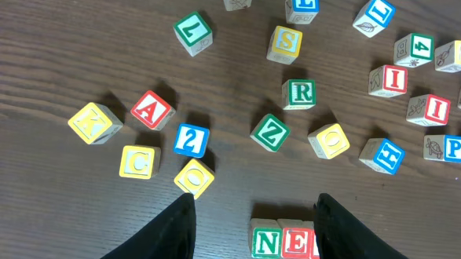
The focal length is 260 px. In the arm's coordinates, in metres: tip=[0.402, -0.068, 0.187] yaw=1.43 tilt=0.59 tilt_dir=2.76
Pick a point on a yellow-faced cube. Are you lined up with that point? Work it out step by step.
Yellow-faced cube: pixel (194, 179)
Where the gripper would land: (225, 168)
Offset right in the picture ~ -0.031 m
Offset up in the picture ~ -0.008 m
Picture right, in the arm's axes = (cos(yaw), sin(yaw)) = (cos(1.43), sin(1.43)) = (0.140, 0.990)
Picture up, in the arm's axes = (-sin(yaw), cos(yaw)) = (-0.990, 0.140)
Move = offset right * picture right + offset up * picture up = -0.031 * (0.140, 0.990) + (-0.008) * (-0.990, 0.140) = (0.004, -0.032) m
Goal = tip + move = (0.402, -0.068) + (0.004, -0.032) = (0.406, -0.100) m
Length of the move = sqrt(0.004**2 + (-0.032)**2) = 0.032 m
Lined up (within 0.02 m)? 0.032 >= 0.02, so no
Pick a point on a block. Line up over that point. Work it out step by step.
Block: pixel (95, 124)
Where the gripper would land: (225, 168)
Offset right in the picture ~ -0.125 m
Offset up in the picture ~ 0.044 m
Picture right, in the arm's axes = (cos(yaw), sin(yaw)) = (cos(1.43), sin(1.43)) = (0.140, 0.990)
Picture up, in the arm's axes = (-sin(yaw), cos(yaw)) = (-0.990, 0.140)
Move = offset right * picture right + offset up * picture up = -0.125 * (0.140, 0.990) + 0.044 * (-0.990, 0.140) = (-0.061, -0.118) m
Goal = tip + move = (0.402, -0.068) + (-0.061, -0.118) = (0.341, -0.186) m
Length of the move = sqrt((-0.061)**2 + (-0.118)**2) = 0.133 m
Lined up already (within 0.02 m)? 0.133 >= 0.02, so no
